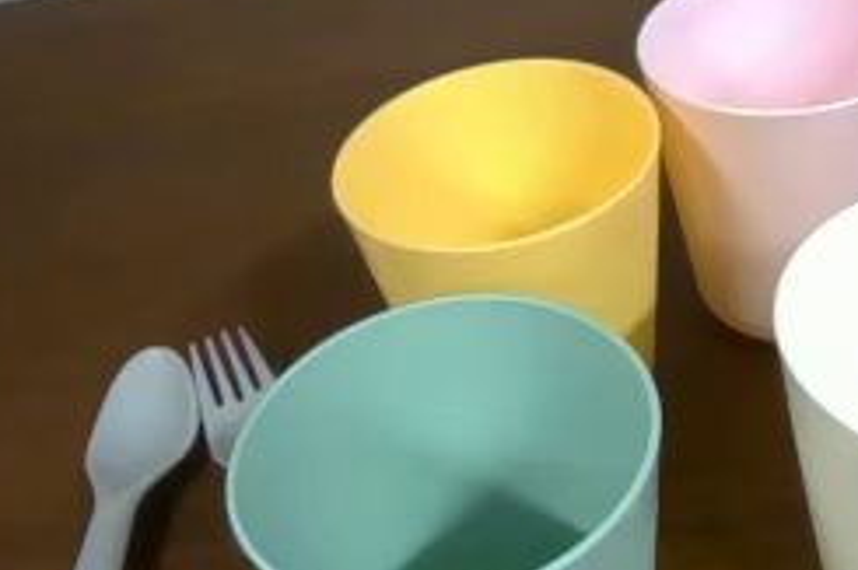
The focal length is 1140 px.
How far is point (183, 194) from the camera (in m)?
0.434
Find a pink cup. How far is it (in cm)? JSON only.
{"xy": [793, 47], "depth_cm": 31.0}
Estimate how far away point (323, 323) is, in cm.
36.3
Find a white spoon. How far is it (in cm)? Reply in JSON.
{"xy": [148, 417], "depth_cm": 33.2}
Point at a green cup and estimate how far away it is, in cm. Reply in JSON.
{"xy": [443, 466], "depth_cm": 25.1}
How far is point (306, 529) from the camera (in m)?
0.222
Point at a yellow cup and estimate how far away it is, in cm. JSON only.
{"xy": [499, 166], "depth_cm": 29.8}
